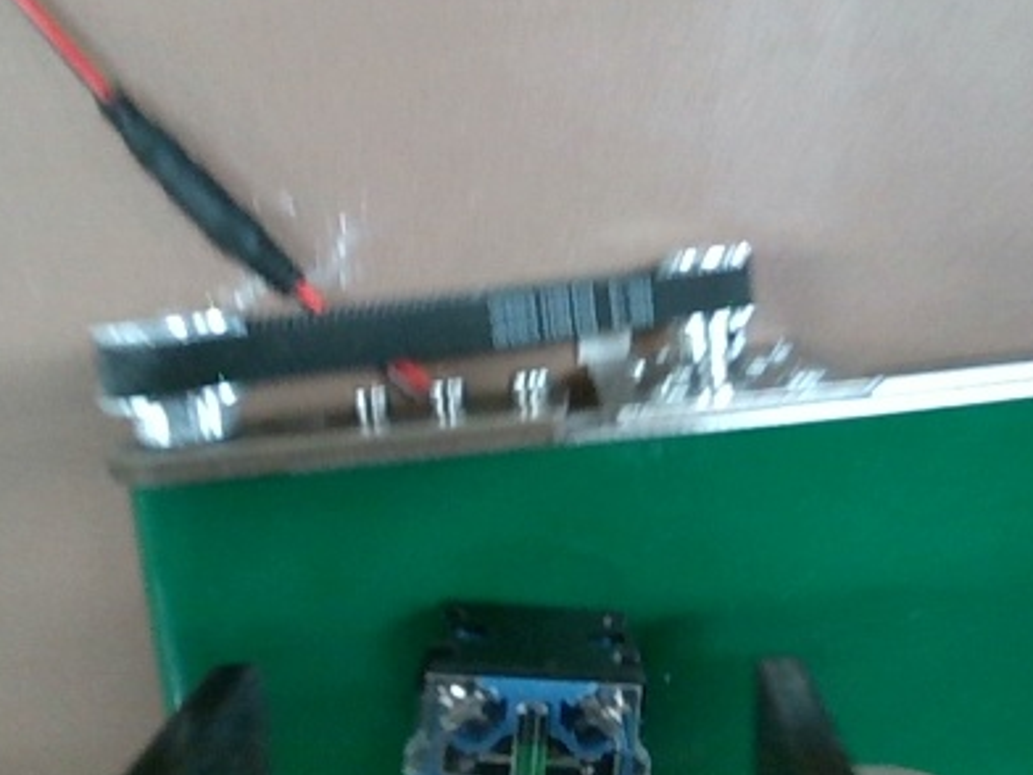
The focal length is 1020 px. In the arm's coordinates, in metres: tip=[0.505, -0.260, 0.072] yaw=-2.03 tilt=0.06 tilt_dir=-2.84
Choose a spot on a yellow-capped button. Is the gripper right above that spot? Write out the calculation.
Yellow-capped button: at (528, 749)
Going straight down, the gripper lands at: (510, 698)
Offset right in the image ≈ 0.002 m
Offset up in the image ≈ -0.007 m
Image right, in the arm's axes = (cos(yaw), sin(yaw)) = (cos(-2.03), sin(-2.03)) = (-0.443, -0.896)
Image up, in the arm's axes = (-sin(yaw), cos(yaw)) = (0.896, -0.443)
Move = offset right × image right + offset up × image up = 0.002 × (-0.443, -0.896) + (-0.007) × (0.896, -0.443) = (-0.007, 0.001) m
Target = tip + move = (0.505, -0.260) + (-0.007, 0.001) = (0.498, -0.259) m
Distance to move = √((-0.007)² + 0.001²) = 0.007 m
Lined up (within 0.02 m)? 0.007 < 0.02, so yes
